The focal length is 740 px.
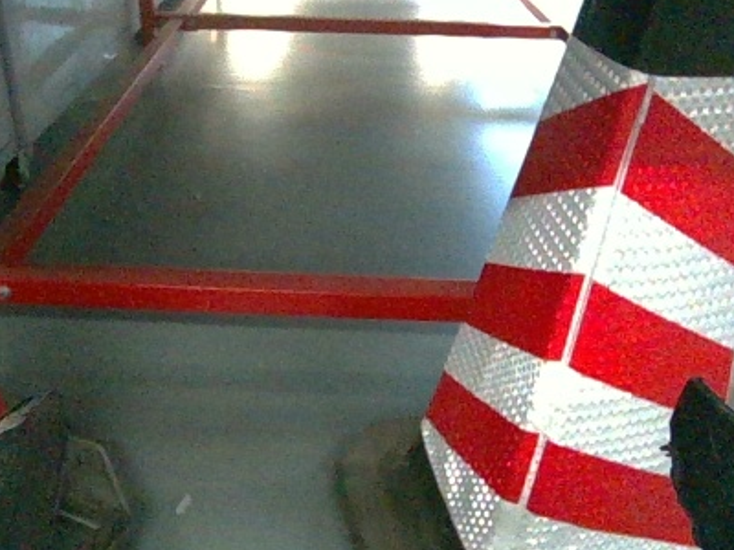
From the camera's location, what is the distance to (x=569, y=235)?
1.681 feet

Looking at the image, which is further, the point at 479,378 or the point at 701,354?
the point at 479,378

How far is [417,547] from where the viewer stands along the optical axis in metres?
0.730

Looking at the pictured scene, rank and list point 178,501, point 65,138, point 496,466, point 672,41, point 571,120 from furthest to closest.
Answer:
point 65,138 > point 178,501 > point 496,466 > point 571,120 > point 672,41

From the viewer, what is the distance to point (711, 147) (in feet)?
1.570

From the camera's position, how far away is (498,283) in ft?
2.003

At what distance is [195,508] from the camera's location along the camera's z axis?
0.773 meters

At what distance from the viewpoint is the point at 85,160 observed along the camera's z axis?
1198 millimetres

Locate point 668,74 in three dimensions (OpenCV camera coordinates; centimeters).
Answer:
(17.9, -12.0, 45.5)

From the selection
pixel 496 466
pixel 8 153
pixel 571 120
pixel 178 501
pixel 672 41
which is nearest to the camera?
pixel 672 41

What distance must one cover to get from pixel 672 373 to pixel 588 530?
14.6cm

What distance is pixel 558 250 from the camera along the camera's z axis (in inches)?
20.62

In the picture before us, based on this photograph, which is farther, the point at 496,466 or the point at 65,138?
the point at 65,138

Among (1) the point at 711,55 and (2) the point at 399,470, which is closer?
(1) the point at 711,55

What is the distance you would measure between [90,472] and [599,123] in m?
0.570

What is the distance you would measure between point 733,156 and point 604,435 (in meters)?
0.215

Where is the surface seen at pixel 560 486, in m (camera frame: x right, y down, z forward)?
(0.144, 0.160, 0.573)

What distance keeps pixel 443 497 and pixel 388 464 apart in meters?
0.090

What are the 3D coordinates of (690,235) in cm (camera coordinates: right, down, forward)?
(21.1, -2.6, 50.3)

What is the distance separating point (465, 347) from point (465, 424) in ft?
0.220

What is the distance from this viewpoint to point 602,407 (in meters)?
0.549

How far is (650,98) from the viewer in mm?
458
